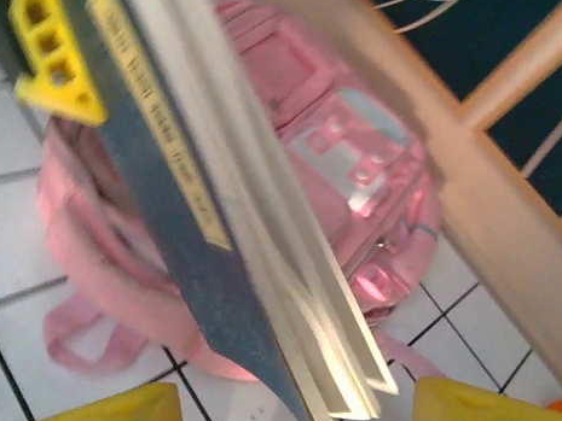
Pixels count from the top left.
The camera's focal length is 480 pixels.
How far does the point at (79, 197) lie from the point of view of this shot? 339mm
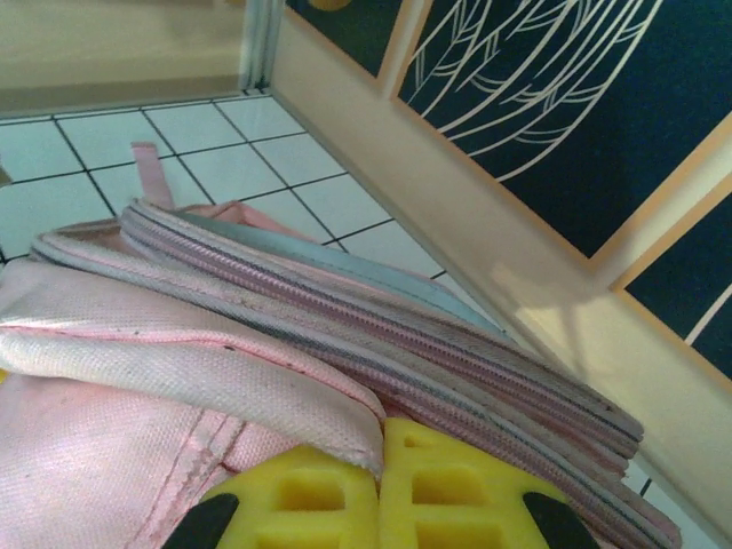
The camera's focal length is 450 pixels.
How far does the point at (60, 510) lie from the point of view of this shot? 78mm
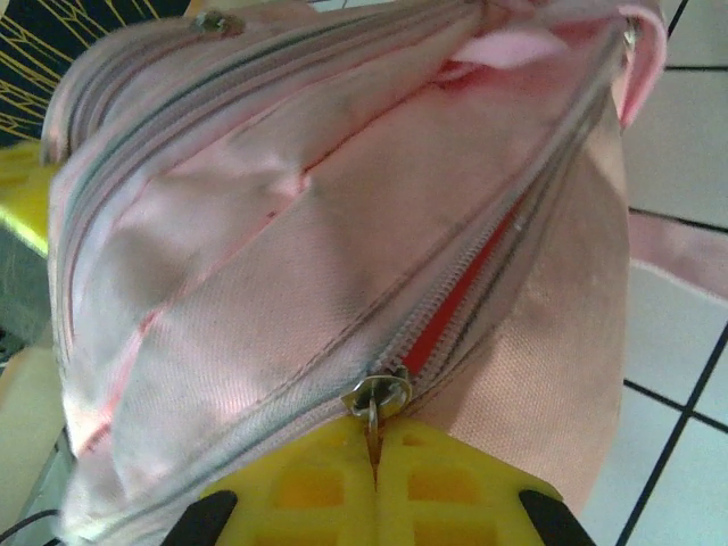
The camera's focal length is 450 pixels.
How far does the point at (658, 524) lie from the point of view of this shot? 228mm
